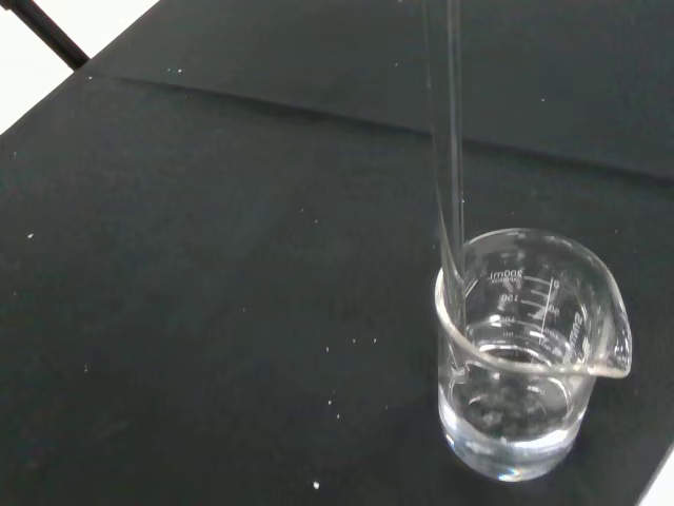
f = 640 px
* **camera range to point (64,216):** 0.443 m.
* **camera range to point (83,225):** 0.435 m.
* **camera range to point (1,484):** 0.318 m.
